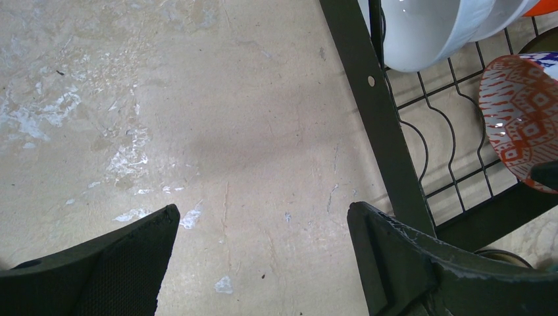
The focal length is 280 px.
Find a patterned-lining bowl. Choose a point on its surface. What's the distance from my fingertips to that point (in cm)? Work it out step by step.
Where the fingertips would meet: at (268, 208), depth ≈ 14.8 cm
Patterned-lining bowl: at (518, 93), depth ≈ 23.8 cm
Ahead = object depth - fingertip depth = 23.8 - 14.8 = 9.0 cm
Right of the fingertips ≈ 20.8 cm
Down from the fingertips ≈ -8.2 cm
Total distance = sqrt(ahead^2 + right^2 + down^2) = sqrt(9.0^2 + 20.8^2 + (-8.2)^2) = 24.1 cm
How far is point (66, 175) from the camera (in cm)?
22.7
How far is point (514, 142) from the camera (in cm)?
25.5
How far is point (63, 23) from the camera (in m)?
0.22
